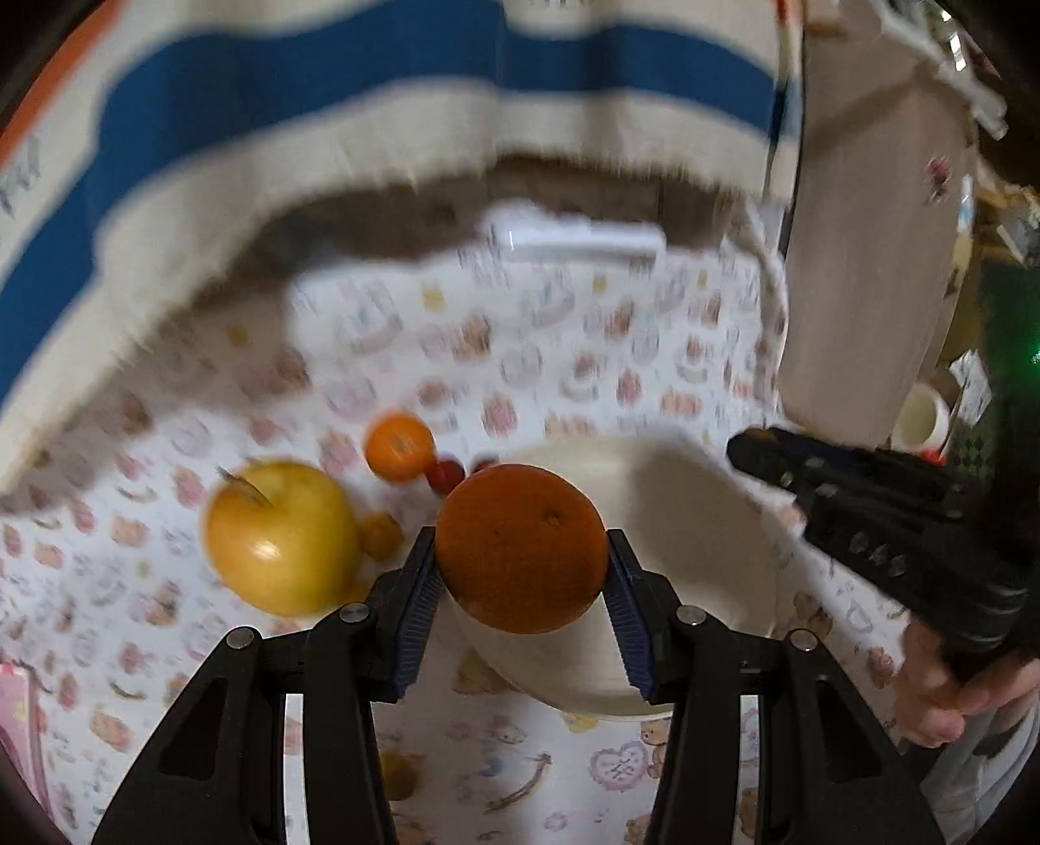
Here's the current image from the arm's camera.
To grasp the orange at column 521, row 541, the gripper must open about 0.046 meters.
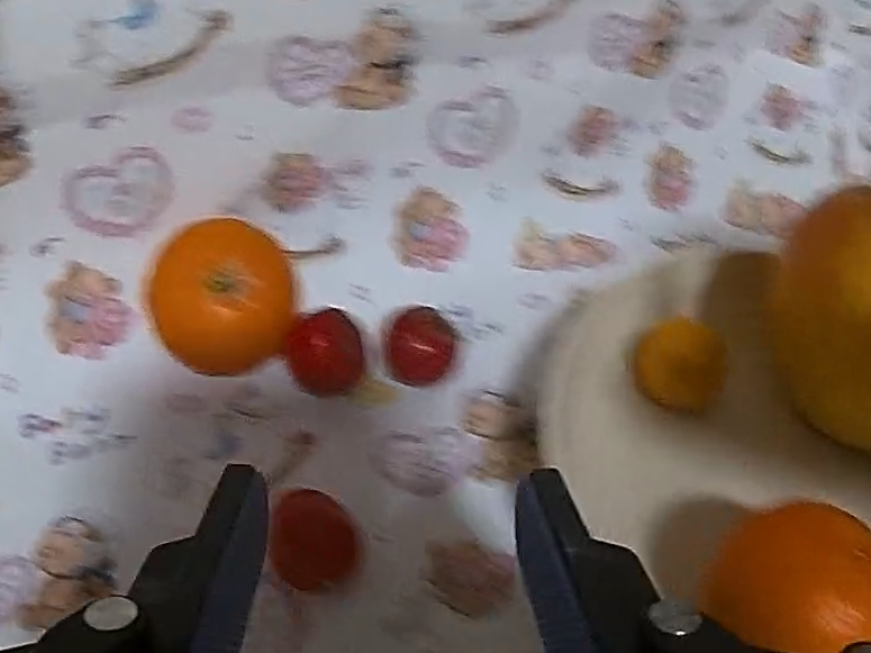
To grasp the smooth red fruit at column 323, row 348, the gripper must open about 0.024 meters.
